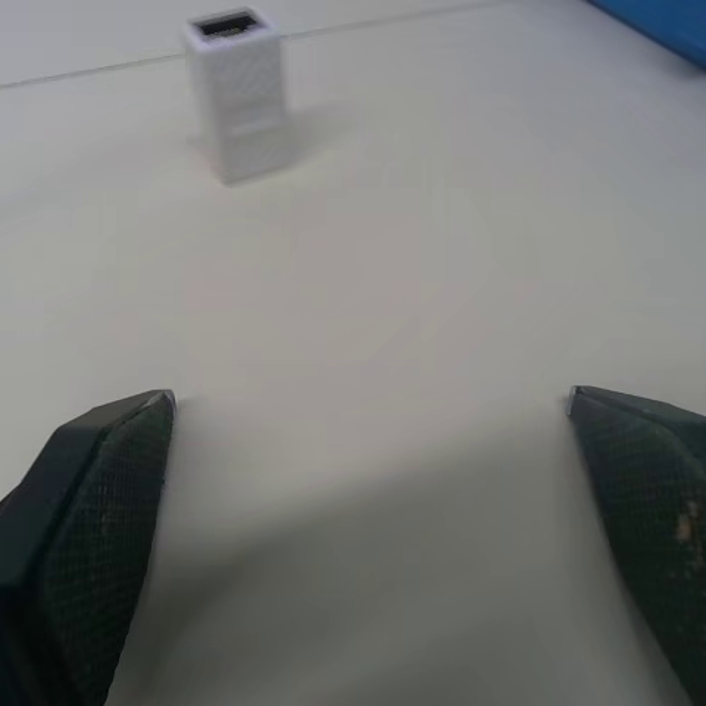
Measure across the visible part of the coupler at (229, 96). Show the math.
Real size ≈ 2.0 cm
Edge pixels: (199, 103), (284, 86)
Size in pixels = √((284 − 199)² + (103 − 86)²) = 87 px
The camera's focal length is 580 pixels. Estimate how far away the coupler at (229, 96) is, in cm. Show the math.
Depth = focal length × real size ÷ size in pixels = 580 × 2.0 ÷ 87 = 13.3 cm
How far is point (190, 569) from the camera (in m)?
0.087
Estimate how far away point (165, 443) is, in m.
0.094
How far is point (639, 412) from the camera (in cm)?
8.0
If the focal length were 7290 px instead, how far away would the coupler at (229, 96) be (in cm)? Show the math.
Depth = focal length × real size ÷ size in pixels = 7290 × 2.0 ÷ 87 = 167.6 cm
